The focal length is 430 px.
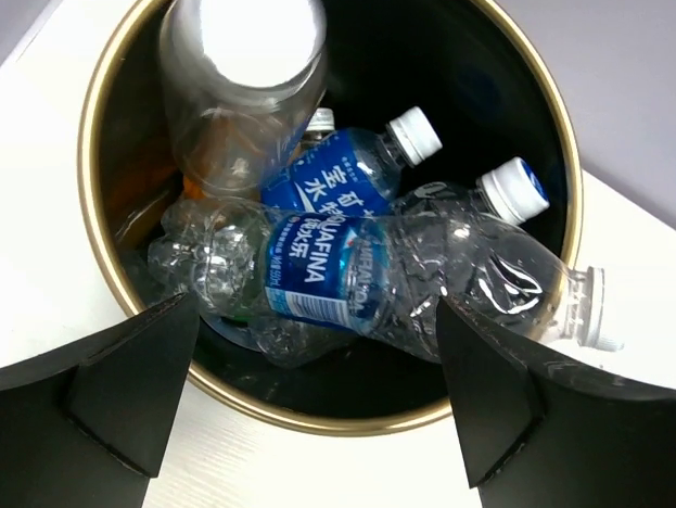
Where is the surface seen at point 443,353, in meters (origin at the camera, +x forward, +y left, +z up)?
(0.139, -0.034, -0.032)

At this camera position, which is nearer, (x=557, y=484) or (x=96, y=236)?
(x=557, y=484)

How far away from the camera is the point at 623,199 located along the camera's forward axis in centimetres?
55.6

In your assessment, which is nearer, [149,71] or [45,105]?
[149,71]

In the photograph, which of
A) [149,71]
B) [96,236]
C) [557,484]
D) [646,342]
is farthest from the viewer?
[646,342]

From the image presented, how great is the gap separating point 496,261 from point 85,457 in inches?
5.90

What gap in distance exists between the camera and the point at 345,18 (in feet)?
0.796

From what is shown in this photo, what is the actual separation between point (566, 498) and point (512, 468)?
16 mm

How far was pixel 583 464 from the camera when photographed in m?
0.062

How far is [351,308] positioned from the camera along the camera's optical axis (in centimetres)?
18.5

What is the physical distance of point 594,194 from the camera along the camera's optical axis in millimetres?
543

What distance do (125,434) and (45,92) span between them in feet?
1.381

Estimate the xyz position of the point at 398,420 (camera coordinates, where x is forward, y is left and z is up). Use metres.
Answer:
(0.172, -0.025, -0.067)

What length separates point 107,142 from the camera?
16.7 cm

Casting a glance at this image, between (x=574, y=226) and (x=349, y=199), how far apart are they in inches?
4.76

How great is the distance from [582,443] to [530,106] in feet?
0.653

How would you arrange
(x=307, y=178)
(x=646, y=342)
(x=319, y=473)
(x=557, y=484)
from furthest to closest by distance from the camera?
(x=646, y=342) > (x=319, y=473) > (x=307, y=178) > (x=557, y=484)

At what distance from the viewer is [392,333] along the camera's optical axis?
0.183m

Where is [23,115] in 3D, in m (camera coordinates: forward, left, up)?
(0.388, 0.293, 0.129)

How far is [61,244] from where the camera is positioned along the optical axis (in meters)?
0.381

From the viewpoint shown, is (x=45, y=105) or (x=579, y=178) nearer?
(x=579, y=178)

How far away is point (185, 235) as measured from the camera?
0.221 m

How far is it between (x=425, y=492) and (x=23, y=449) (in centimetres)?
45.3
